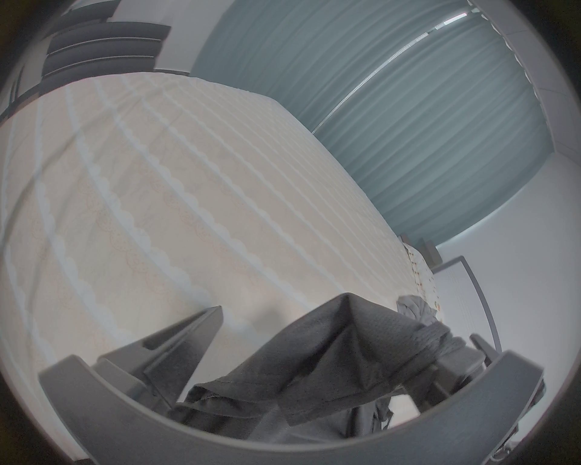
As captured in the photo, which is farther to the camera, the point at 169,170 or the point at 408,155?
the point at 408,155

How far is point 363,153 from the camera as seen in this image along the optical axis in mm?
1156

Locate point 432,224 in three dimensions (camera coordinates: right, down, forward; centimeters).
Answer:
(143.0, -7.4, 123.4)

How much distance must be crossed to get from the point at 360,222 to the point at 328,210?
234 millimetres

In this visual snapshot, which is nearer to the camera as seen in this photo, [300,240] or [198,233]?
[198,233]

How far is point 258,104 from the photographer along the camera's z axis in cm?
58.8

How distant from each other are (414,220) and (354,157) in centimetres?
85.2

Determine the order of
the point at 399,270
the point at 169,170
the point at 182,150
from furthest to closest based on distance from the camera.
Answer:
the point at 399,270, the point at 182,150, the point at 169,170

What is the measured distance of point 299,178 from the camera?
40.9 cm

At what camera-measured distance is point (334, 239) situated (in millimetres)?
369

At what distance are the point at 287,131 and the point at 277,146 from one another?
240mm

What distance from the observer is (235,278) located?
0.17m

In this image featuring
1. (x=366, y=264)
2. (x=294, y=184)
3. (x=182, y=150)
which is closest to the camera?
(x=182, y=150)

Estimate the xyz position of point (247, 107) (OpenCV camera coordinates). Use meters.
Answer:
(-0.159, -0.473, 0.487)

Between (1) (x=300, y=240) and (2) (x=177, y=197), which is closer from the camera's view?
(2) (x=177, y=197)

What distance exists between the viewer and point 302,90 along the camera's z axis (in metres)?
1.02

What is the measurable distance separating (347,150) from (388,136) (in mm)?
357

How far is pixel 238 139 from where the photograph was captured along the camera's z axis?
322 mm

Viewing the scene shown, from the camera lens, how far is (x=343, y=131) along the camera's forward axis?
1.12 m

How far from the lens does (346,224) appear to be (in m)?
0.47

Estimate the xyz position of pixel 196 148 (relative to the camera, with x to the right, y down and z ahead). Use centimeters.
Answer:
(-15.8, -14.3, 22.4)

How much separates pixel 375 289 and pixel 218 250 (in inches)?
16.14

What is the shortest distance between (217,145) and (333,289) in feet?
1.15
